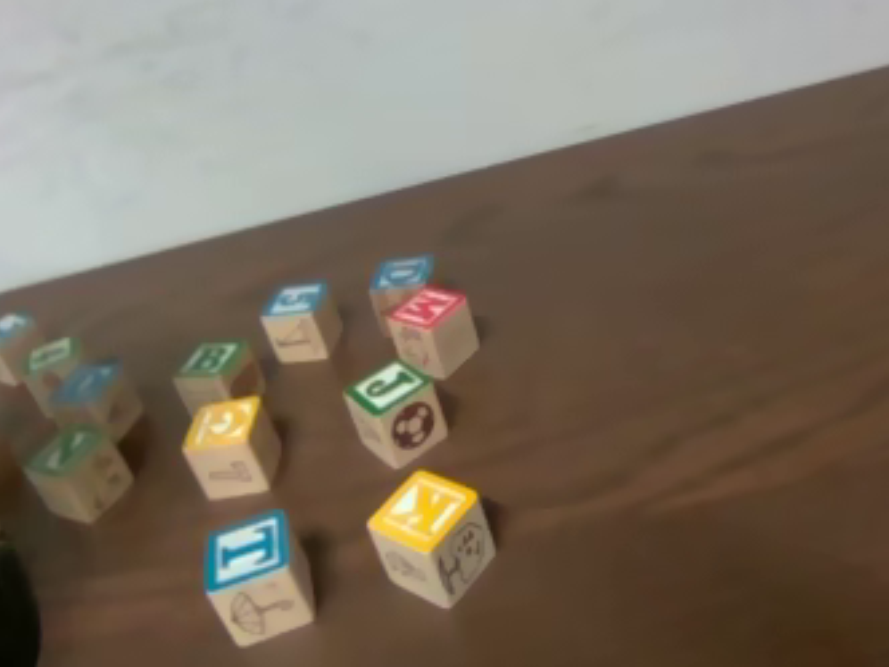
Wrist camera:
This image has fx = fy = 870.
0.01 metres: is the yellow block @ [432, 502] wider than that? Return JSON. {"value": true}
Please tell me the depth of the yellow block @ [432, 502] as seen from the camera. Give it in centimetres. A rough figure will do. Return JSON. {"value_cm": 30}
